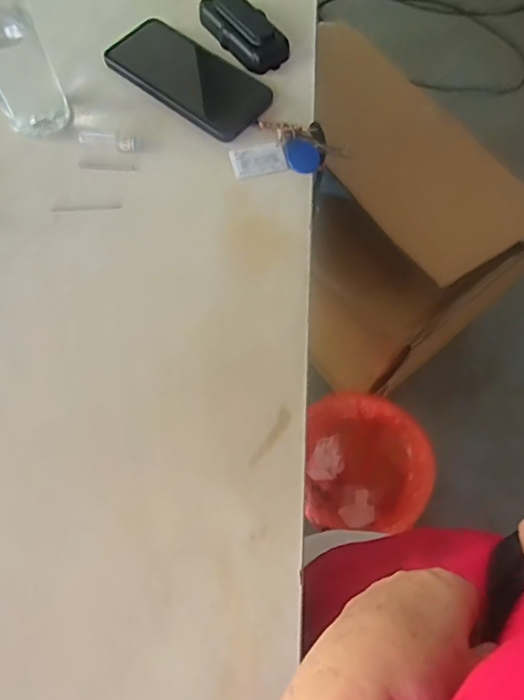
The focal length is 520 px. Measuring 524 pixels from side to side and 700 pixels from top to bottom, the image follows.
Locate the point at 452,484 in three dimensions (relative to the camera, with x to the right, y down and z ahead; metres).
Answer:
(0.396, 0.279, 1.080)

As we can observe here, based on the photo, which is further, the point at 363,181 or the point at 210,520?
the point at 363,181

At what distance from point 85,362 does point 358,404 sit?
0.625m

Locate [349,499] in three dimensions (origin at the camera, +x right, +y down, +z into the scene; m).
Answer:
(0.169, 0.286, 0.996)

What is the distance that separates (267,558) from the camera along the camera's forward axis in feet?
1.164

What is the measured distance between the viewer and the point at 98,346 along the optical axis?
0.410m

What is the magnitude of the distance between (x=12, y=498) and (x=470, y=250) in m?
0.892

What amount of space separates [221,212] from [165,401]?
0.170m

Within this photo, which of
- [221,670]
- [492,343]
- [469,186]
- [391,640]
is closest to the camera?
[391,640]

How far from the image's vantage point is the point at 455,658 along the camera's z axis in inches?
9.86

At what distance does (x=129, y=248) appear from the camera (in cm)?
44.2

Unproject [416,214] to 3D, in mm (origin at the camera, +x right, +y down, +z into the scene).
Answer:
(307, -270, 1034)

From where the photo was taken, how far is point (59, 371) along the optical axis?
0.400 m

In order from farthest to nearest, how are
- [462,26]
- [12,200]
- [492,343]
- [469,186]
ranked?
[462,26] → [492,343] → [469,186] → [12,200]

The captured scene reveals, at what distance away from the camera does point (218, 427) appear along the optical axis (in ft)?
1.277

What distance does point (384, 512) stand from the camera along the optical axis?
948 millimetres

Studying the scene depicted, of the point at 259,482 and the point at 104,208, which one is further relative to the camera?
the point at 104,208

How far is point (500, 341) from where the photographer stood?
128.0 centimetres

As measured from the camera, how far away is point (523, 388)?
4.077 ft

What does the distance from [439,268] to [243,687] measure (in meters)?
0.861

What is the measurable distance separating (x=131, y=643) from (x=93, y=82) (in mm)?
494

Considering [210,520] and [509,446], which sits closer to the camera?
[210,520]

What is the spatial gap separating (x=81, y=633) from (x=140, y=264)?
0.275m
